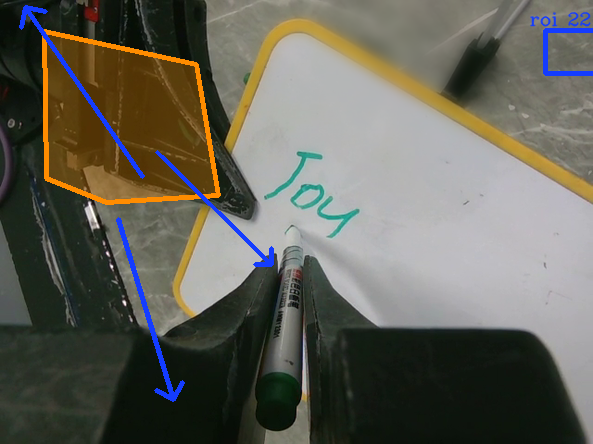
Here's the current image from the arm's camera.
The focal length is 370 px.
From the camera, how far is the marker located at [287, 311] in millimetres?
108mm.
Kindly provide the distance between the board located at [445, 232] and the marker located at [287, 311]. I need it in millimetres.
98mm.
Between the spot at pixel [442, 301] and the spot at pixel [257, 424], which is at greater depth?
The spot at pixel [442, 301].
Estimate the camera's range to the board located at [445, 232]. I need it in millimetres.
172mm.
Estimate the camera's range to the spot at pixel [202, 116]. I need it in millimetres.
191mm.
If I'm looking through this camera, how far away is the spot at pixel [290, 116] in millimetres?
182mm.
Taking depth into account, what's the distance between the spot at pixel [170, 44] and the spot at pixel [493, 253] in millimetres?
184mm.
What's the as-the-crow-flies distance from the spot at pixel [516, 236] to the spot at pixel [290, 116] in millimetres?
120mm.
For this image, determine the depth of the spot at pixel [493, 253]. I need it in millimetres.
167mm.
